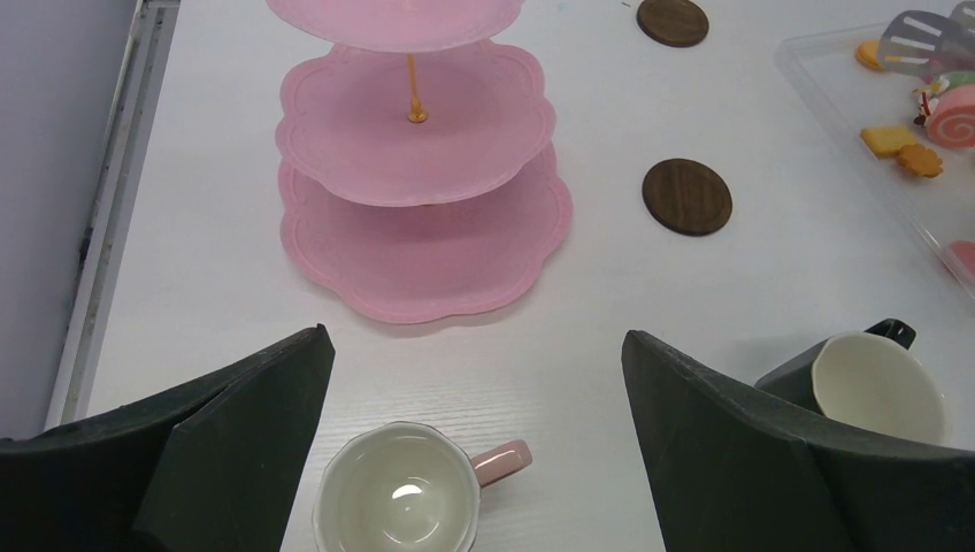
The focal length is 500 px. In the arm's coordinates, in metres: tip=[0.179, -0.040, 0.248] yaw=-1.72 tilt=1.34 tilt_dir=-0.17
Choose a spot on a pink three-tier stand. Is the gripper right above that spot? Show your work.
Pink three-tier stand: pixel (424, 192)
Going straight down, the gripper lands at: (465, 447)
Error right in the picture ≈ -0.032 m
Error up in the picture ≈ 0.141 m
Picture right, in the arm's axes = (cos(yaw), sin(yaw)) = (cos(-1.72), sin(-1.72)) = (-0.149, -0.989)
Picture up, in the arm's axes = (-sin(yaw), cos(yaw)) = (0.989, -0.149)
Move = error right × picture right + error up × picture up = -0.032 × (-0.149, -0.989) + 0.141 × (0.989, -0.149) = (0.144, 0.011) m
New position = tip + move = (0.179, -0.040) + (0.144, 0.011) = (0.323, -0.029) m
Length of the move = √(0.144² + 0.011²) = 0.144 m
Lined up (within 0.02 m)? 0.144 ≥ 0.02, so no
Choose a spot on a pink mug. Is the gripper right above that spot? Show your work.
Pink mug: pixel (397, 505)
Going straight down, the gripper lands at: (465, 447)
Error right in the picture ≈ -0.046 m
Error up in the picture ≈ -0.040 m
Picture right, in the arm's axes = (cos(yaw), sin(yaw)) = (cos(-1.72), sin(-1.72)) = (-0.149, -0.989)
Picture up, in the arm's axes = (-sin(yaw), cos(yaw)) = (0.989, -0.149)
Move = error right × picture right + error up × picture up = -0.046 × (-0.149, -0.989) + (-0.040) × (0.989, -0.149) = (-0.033, 0.051) m
New position = tip + move = (0.179, -0.040) + (-0.033, 0.051) = (0.146, 0.011) m
Length of the move = √((-0.033)² + 0.051²) = 0.061 m
Lined up (within 0.02 m)? 0.061 ≥ 0.02, so no
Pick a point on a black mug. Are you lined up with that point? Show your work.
Black mug: pixel (787, 382)
Going straight down, the gripper lands at: (465, 447)
Error right in the picture ≈ 0.211 m
Error up in the picture ≈ 0.034 m
Picture right, in the arm's axes = (cos(yaw), sin(yaw)) = (cos(-1.72), sin(-1.72)) = (-0.149, -0.989)
Picture up, in the arm's axes = (-sin(yaw), cos(yaw)) = (0.989, -0.149)
Move = error right × picture right + error up × picture up = 0.211 × (-0.149, -0.989) + 0.034 × (0.989, -0.149) = (0.002, -0.214) m
New position = tip + move = (0.179, -0.040) + (0.002, -0.214) = (0.181, -0.254) m
Length of the move = √(0.002² + (-0.214)²) = 0.214 m
Lined up (within 0.02 m)? 0.214 ≥ 0.02, so no
